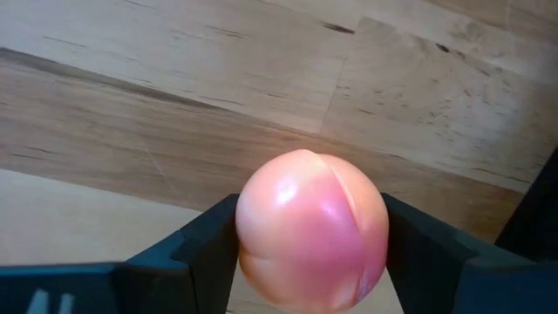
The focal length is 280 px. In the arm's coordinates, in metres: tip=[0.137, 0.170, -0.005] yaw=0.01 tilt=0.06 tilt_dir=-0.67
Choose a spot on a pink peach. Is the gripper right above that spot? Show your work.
Pink peach: at (311, 231)
Where the gripper would land: (311, 206)
Gap right in the picture ≈ -0.004 m
Gap up in the picture ≈ 0.010 m (as if seen from straight overhead; perspective puts the point's pixel below the landing spot)
Picture right, in the arm's axes = (cos(yaw), sin(yaw)) = (cos(0.01), sin(0.01)) = (1.000, 0.010)
Picture up, in the arm's axes = (-sin(yaw), cos(yaw)) = (-0.010, 1.000)
Move = gap right * picture right + gap up * picture up = -0.004 * (1.000, 0.010) + 0.010 * (-0.010, 1.000) = (-0.004, 0.010) m
Goal = tip + move = (0.137, 0.170) + (-0.004, 0.010) = (0.133, 0.180) m
Length of the move = sqrt((-0.004)^2 + 0.010^2) = 0.011 m
Lined up (within 0.02 m)? 0.011 < 0.02, so yes
